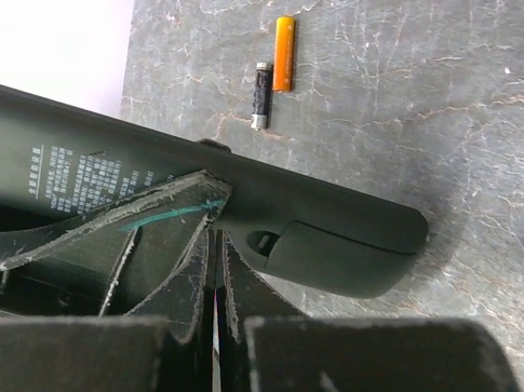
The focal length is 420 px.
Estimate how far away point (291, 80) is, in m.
0.254
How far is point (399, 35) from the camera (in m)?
0.188
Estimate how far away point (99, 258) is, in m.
0.161
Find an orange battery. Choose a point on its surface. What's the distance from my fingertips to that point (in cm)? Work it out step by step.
Where the fingertips would meet: at (214, 240), depth ≈ 14.9 cm
Orange battery: at (285, 23), depth ≈ 24.6 cm
Ahead = object depth − fingertip depth = 24.6 − 14.9 = 9.7 cm
Right of the fingertips ≈ 4.0 cm
Down from the fingertips ≈ -11.5 cm
Straight-line distance = √(ahead² + right² + down²) = √(9.7² + 4.0² + (-11.5)²) = 15.6 cm
